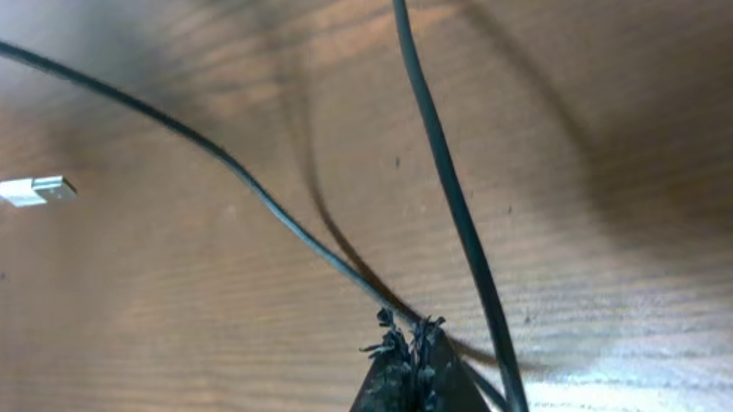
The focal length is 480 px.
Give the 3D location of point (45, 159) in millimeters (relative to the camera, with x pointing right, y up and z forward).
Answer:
(-247, 36, 384)

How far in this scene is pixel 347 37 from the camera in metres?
0.231

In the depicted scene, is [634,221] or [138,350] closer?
[634,221]

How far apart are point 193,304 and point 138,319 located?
5.3 centimetres

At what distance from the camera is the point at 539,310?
173 millimetres

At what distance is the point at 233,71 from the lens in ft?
0.897

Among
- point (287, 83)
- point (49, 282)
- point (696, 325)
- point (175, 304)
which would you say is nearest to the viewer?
point (696, 325)

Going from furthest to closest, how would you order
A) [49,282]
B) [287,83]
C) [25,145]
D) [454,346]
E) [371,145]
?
1. [25,145]
2. [49,282]
3. [287,83]
4. [371,145]
5. [454,346]

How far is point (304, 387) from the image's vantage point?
0.230 m

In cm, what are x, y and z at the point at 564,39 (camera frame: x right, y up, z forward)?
(7.4, 6.3, 17.5)

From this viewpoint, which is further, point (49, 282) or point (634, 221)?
point (49, 282)

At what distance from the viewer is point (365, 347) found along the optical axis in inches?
8.40

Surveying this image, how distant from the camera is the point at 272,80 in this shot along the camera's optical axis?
0.256 meters

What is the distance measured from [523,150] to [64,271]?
334mm

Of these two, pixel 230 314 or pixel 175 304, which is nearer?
pixel 230 314

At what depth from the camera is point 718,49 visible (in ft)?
0.483

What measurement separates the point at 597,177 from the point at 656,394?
7.5 centimetres

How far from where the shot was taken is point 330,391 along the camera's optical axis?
0.729ft

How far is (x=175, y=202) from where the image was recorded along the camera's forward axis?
29.3 centimetres

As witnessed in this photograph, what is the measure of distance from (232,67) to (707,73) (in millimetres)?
227

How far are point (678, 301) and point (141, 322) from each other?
28.7cm

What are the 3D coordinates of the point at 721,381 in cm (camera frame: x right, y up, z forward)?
(11.0, -5.4, 14.1)

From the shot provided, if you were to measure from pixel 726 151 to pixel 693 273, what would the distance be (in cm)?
4.0
